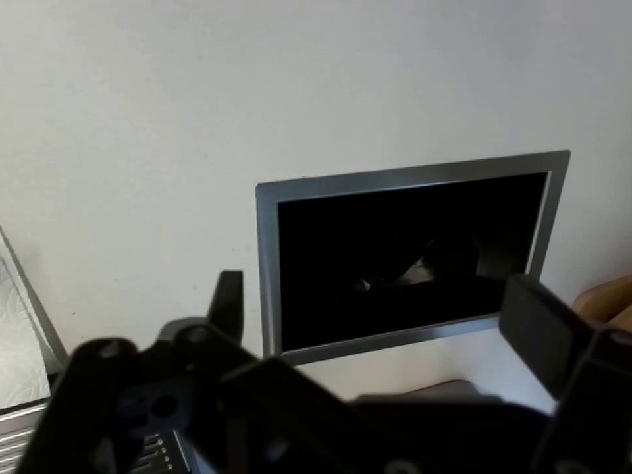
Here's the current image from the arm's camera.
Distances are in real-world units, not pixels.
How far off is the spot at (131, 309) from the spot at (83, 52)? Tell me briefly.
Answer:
They're about 0.199 meters apart.
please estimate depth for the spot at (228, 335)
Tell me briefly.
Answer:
Roughly 0.122 meters from the viewpoint.
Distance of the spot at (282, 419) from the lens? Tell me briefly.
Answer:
Close to 0.081 meters.
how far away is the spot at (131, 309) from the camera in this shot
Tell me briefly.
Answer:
It's about 0.389 meters away.
